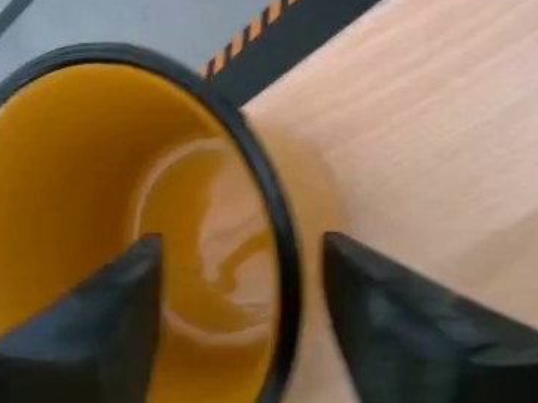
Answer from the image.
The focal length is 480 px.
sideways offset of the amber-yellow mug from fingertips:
left 4.5 centimeters
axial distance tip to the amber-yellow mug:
7.1 centimeters
